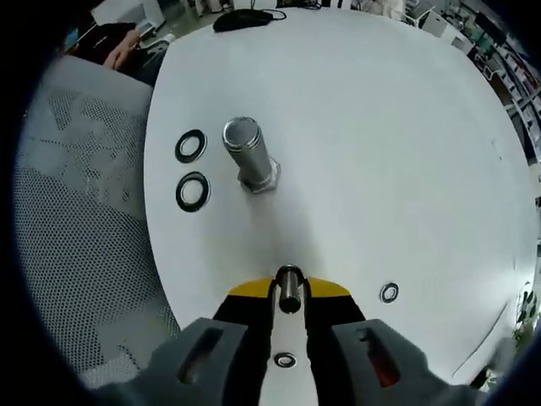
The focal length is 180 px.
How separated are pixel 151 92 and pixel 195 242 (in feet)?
0.82

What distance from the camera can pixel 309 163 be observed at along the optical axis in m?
0.14

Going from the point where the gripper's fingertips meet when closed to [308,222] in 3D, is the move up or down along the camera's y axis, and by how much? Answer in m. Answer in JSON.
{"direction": "up", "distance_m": 0.039}

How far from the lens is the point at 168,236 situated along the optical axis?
134 mm

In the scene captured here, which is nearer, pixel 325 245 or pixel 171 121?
pixel 325 245

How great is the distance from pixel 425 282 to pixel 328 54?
0.29 m

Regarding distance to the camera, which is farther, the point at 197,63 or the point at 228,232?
the point at 197,63

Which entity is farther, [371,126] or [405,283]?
[371,126]

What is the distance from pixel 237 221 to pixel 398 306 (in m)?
0.16

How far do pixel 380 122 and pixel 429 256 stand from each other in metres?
0.14

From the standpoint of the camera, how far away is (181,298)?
0.404ft

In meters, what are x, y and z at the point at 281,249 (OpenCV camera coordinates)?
(-0.001, 0.036, 0.130)

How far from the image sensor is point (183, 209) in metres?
0.14

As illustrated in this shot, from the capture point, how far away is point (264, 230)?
133 millimetres

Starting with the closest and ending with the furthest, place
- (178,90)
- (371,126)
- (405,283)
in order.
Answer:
(405,283), (371,126), (178,90)

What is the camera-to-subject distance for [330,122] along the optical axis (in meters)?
0.15

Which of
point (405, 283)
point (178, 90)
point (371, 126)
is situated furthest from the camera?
point (178, 90)

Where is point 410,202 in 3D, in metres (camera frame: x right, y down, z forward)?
(0.115, 0.002, 0.133)

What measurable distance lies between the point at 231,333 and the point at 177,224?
0.12 m

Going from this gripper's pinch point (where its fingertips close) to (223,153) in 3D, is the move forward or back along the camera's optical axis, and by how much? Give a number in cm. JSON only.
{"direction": "forward", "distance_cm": 1.9}

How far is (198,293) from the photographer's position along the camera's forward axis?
124mm

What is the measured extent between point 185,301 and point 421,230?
0.22 metres

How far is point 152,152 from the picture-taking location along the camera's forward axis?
0.500 feet

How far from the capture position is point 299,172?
141 millimetres

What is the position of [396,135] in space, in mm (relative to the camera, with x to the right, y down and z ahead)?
(114, -66, 146)

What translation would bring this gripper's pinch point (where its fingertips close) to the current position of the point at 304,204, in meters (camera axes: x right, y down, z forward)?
(0.005, -0.053, 0.008)

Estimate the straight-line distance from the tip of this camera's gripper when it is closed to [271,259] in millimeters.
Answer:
23
